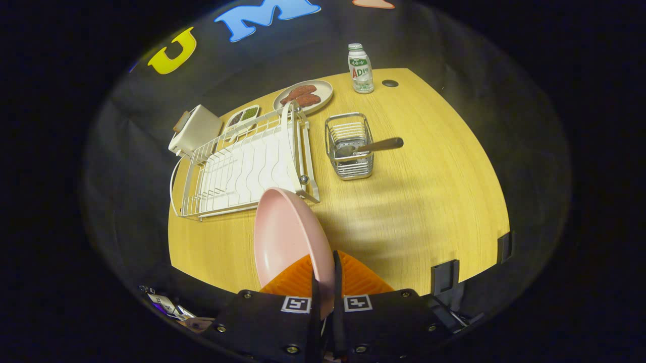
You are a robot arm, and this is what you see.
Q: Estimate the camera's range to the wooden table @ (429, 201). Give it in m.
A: 0.26
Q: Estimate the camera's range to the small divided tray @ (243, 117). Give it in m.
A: 0.51
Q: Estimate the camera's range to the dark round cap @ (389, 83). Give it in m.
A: 0.42
